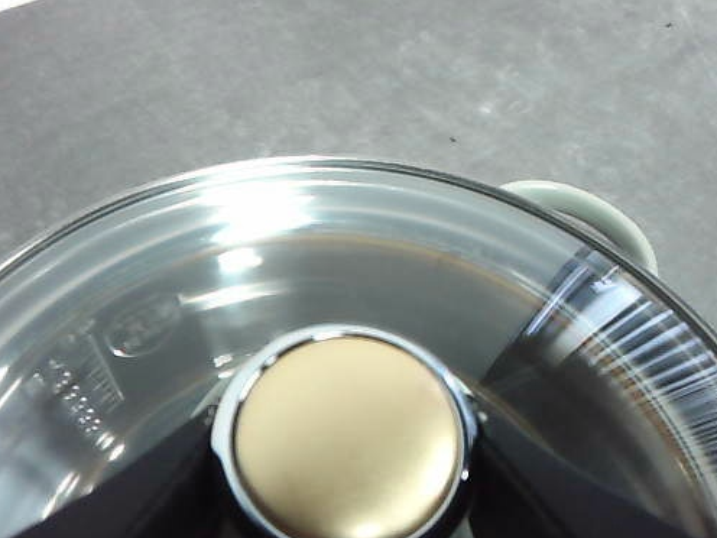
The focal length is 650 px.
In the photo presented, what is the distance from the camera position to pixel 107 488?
0.09 metres

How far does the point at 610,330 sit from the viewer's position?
0.20 metres

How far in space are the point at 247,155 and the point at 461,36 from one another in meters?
0.20

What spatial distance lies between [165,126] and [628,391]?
33.4 centimetres

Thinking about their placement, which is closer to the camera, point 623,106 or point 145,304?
point 145,304

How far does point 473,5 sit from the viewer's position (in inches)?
20.51

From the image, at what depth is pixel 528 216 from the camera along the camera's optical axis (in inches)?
8.41

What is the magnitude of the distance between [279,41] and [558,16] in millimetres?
216

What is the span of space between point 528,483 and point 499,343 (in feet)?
0.38

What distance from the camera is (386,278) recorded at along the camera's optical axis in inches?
8.56

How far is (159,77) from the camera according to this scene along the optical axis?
45.2 cm

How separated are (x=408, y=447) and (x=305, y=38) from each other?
0.43 m

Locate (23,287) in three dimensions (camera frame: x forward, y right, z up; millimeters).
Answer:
(195, -100, -5)

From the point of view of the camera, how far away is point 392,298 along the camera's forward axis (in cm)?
21.7

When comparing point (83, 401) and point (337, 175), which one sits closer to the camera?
point (83, 401)

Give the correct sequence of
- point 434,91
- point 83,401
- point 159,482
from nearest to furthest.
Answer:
point 159,482
point 83,401
point 434,91

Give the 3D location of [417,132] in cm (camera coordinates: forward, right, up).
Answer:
(43.7, 3.9, 9.0)

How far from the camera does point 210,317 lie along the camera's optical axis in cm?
21.4

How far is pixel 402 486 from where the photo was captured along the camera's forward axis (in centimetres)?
9.9

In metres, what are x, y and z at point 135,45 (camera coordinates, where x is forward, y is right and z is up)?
(0.470, -0.159, 0.159)

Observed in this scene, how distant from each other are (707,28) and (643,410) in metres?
0.44

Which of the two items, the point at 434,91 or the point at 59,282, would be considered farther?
the point at 434,91

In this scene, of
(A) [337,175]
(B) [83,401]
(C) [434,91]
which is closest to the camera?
(B) [83,401]
